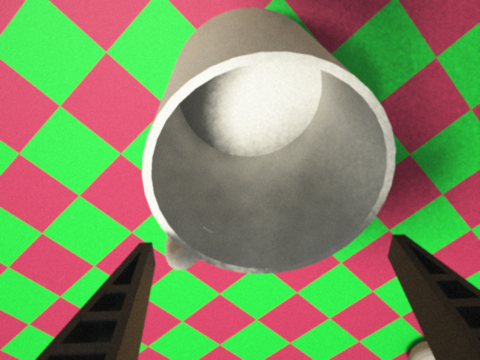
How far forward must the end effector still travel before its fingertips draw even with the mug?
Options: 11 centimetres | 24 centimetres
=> 11 centimetres
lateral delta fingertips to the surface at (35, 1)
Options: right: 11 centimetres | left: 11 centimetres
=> left: 11 centimetres
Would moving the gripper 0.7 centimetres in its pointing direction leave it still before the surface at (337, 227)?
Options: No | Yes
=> Yes
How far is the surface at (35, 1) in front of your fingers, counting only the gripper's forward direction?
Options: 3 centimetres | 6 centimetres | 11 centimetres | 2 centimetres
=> 11 centimetres
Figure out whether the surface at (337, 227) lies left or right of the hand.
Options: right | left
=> right
